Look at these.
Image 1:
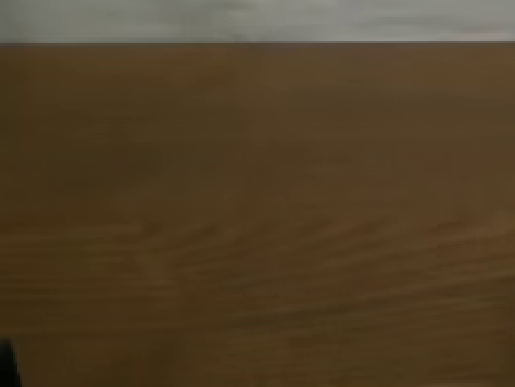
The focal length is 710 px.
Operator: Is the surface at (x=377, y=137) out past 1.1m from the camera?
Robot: No
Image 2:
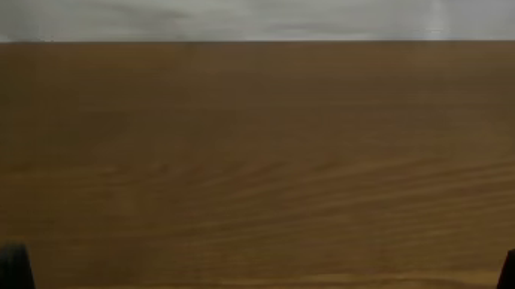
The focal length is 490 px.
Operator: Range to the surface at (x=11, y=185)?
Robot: 0.392m
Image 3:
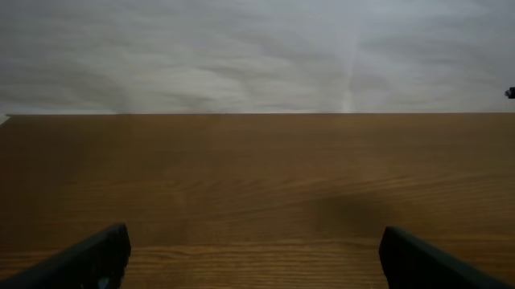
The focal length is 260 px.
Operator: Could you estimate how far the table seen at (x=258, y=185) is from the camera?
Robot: 0.401m
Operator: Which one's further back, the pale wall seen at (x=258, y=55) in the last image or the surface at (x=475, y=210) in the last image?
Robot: The pale wall seen at (x=258, y=55) in the last image
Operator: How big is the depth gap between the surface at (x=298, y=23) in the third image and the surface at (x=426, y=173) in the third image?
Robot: 0.121m
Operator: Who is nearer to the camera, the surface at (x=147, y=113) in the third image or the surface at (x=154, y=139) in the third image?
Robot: The surface at (x=154, y=139) in the third image
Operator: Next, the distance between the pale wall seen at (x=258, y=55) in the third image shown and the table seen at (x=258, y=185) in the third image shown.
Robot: 0.317m
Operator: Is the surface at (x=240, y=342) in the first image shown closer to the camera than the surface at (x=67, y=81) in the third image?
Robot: Yes
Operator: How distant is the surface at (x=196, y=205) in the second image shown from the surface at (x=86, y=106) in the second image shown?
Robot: 0.196m
